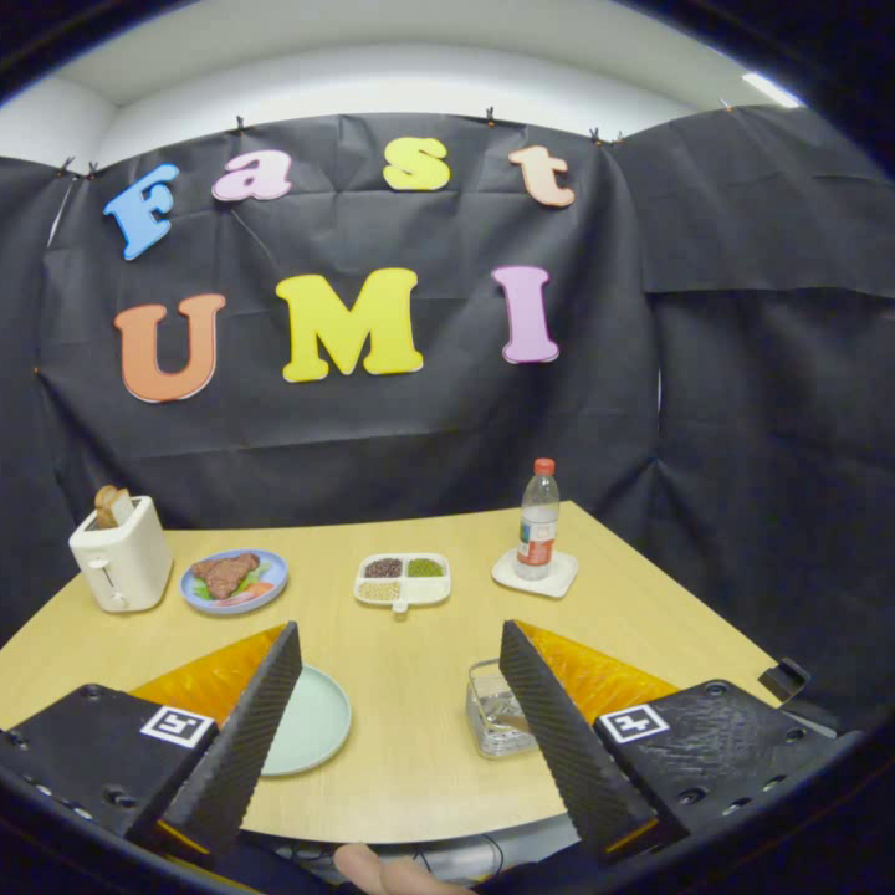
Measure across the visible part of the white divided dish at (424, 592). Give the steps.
True size ~ 16.2 cm
Edge pixels: (354, 583), (450, 583)
Size in the image = 450 - 354 = 96 px
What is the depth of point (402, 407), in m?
1.010
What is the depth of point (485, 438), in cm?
105.0
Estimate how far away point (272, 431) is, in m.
0.979
